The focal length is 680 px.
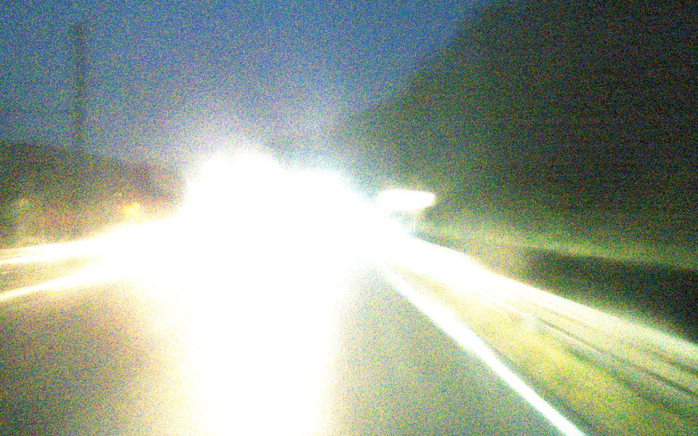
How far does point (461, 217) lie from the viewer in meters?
28.8

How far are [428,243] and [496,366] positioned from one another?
69.0ft

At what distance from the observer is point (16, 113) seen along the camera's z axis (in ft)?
93.8

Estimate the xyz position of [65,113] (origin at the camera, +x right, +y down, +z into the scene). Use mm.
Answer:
(-11836, -4181, 28517)

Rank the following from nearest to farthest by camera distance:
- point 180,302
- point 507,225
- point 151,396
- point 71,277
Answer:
point 151,396 < point 180,302 < point 71,277 < point 507,225

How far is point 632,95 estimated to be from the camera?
16.1m

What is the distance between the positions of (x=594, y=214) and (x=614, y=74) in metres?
5.21

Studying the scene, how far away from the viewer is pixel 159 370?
6.58 meters

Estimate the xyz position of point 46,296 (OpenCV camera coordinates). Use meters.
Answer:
(-5.49, 1.36, 12.43)

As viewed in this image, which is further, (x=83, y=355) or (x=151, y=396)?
(x=83, y=355)

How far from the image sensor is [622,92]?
58.5ft

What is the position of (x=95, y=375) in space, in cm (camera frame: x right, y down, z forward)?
(-235, 139, 635)

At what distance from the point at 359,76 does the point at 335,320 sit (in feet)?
79.7

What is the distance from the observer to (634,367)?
232 inches

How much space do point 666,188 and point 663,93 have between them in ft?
6.45

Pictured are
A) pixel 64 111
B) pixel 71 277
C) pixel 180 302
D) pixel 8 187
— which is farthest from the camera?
pixel 8 187

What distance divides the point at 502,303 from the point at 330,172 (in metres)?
23.9

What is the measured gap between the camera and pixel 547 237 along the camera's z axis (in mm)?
16616

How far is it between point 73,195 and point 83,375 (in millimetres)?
23982

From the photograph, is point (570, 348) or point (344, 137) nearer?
point (570, 348)

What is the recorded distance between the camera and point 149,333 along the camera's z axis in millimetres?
8459

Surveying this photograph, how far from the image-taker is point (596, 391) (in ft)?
19.0

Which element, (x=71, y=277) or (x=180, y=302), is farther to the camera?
(x=71, y=277)
